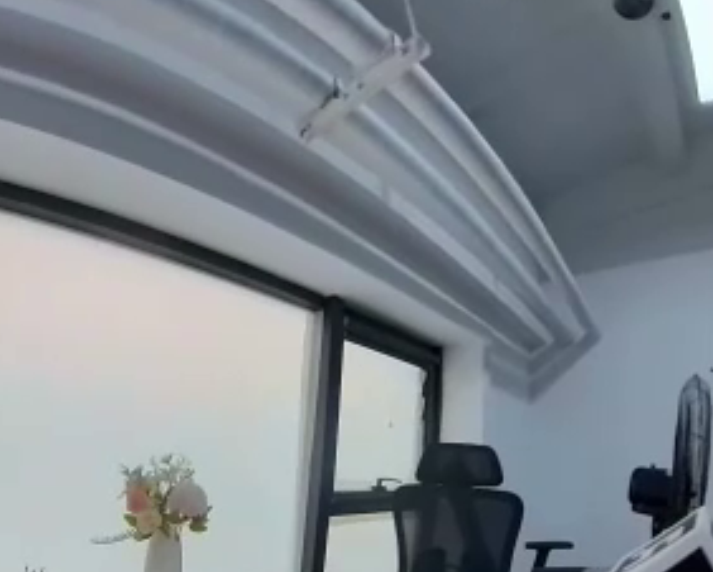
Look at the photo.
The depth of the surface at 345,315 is 68 inches.
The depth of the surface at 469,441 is 79 inches.
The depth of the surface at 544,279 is 84 inches.
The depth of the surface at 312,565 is 48 inches.
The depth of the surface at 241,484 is 47 inches.
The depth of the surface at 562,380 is 107 inches.
